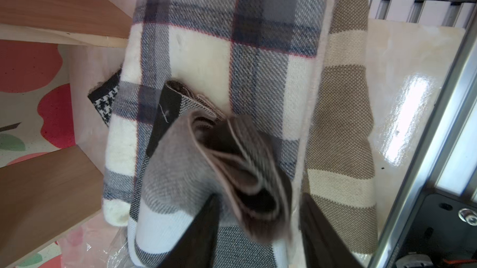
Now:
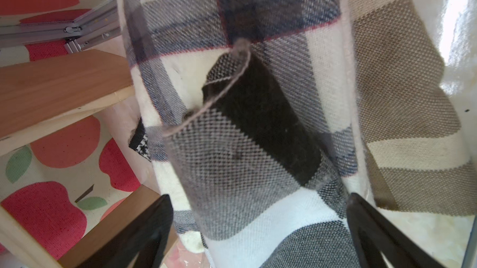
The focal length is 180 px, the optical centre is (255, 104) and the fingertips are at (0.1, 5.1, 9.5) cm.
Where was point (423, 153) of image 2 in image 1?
[344, 189]
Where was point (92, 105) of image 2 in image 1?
[80, 37]
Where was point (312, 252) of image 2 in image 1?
[231, 245]
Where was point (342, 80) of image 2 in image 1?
[303, 101]
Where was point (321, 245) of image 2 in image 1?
[242, 238]
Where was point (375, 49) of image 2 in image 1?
[334, 94]
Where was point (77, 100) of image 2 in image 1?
[68, 25]
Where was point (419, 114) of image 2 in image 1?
[349, 154]
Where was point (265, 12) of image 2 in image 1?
[267, 29]
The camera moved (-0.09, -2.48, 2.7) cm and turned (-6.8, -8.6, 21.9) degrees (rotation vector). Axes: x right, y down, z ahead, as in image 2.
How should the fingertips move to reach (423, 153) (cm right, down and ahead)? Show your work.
In image 1: (344, 189)
Lens distortion: small, but non-square pixels can throw off triangulation
Depth ≈ 16.2 cm
Right of the camera ≈ 15.1 cm
Down from the camera ≈ 4.2 cm
From the fingertips = (right, down, depth) − fingertips = (15.1, 4.2, 16.2) − (0.1, 5.1, 9.5) = (15.0, -0.9, 6.7) cm
Would the fingertips close on that exact spot? no
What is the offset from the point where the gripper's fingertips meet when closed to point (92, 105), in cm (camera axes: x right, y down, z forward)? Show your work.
In image 1: (80, 37)
Lens distortion: small, but non-square pixels can throw off triangulation
Depth ≈ 20.7 cm
Right of the camera ≈ -18.9 cm
Down from the camera ≈ 0.1 cm
From the fingertips = (right, down, depth) − fingertips = (-18.9, 0.1, 20.7) − (0.1, 5.1, 9.5) = (-19.0, -5.0, 11.2) cm
Would the fingertips close on that exact spot? no
